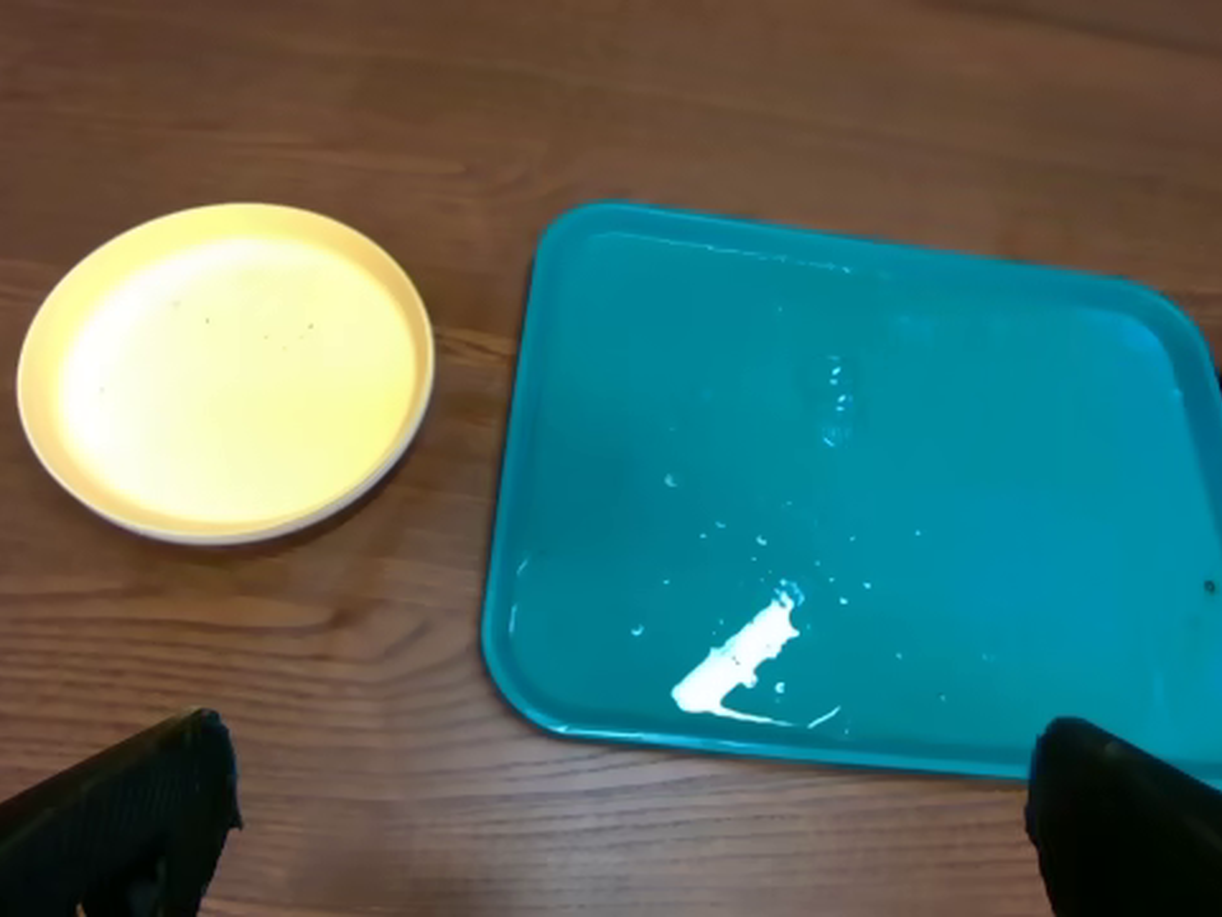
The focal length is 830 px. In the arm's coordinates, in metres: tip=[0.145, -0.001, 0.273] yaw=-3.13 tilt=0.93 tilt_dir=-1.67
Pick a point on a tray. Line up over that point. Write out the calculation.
Tray: pixel (879, 533)
Where the gripper would land: (520, 839)
Gap right in the picture ≈ 0.176 m
Gap up in the picture ≈ 0.148 m
Picture right, in the arm's axes = (cos(yaw), sin(yaw)) = (cos(-3.13), sin(-3.13)) = (-1.000, -0.012)
Picture up, in the arm's axes = (-sin(yaw), cos(yaw)) = (0.012, -1.000)
Move = gap right · picture right + gap up · picture up = 0.176 · (-1.000, -0.012) + 0.148 · (0.012, -1.000) = (-0.174, -0.150) m
Target = tip + move = (0.145, -0.001) + (-0.174, -0.150) = (-0.029, -0.151) m
Distance to move = √((-0.174)² + (-0.150)²) = 0.230 m
Already lined up (within 0.02 m)? 0.230 ≥ 0.02, so no
